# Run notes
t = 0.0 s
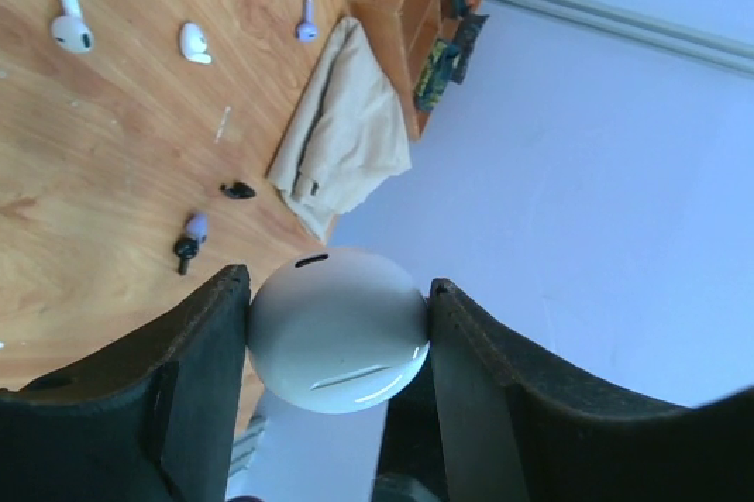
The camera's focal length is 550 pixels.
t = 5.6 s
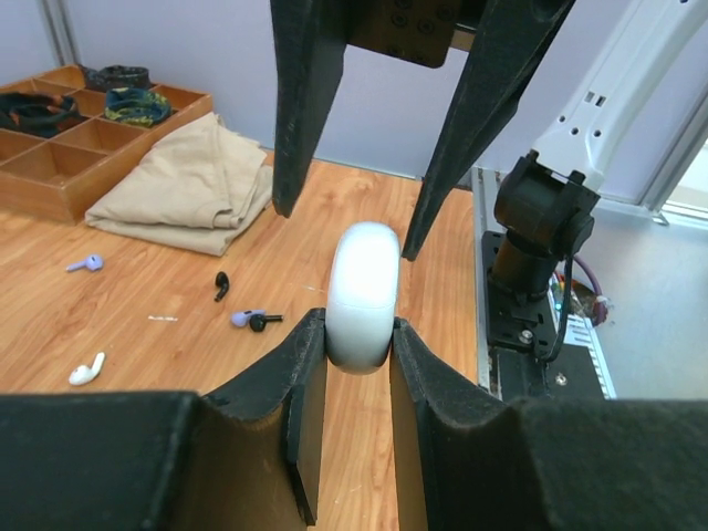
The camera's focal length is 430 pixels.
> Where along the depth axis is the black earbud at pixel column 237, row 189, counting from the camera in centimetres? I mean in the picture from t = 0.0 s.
That's 41.8 centimetres.
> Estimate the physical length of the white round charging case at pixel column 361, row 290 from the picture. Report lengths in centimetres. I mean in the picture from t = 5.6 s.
Probably 4.7 centimetres.
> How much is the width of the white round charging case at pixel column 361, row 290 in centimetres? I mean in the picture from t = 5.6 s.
Close to 2.0 centimetres.
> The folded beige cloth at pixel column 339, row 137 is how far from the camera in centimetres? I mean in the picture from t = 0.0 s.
It's 51.4 centimetres away.
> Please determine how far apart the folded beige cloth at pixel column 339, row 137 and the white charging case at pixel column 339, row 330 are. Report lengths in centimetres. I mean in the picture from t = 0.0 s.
I get 39.1 centimetres.
